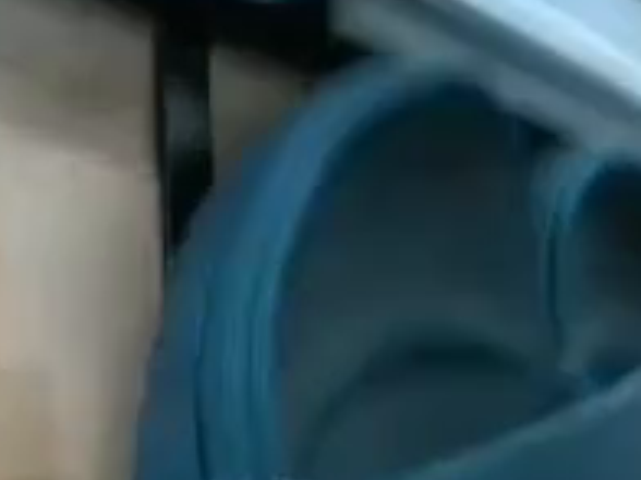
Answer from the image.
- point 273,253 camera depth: 14.2 cm
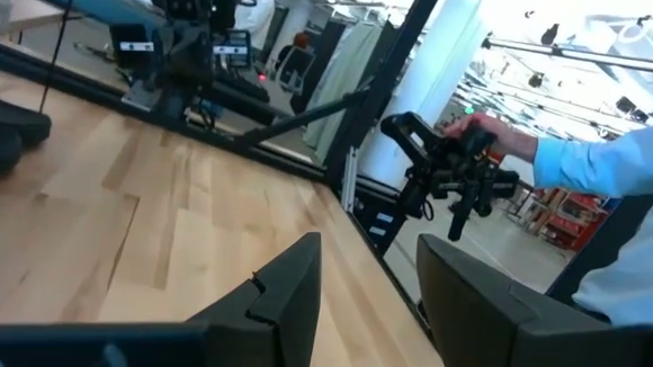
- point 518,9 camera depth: 440.6 cm
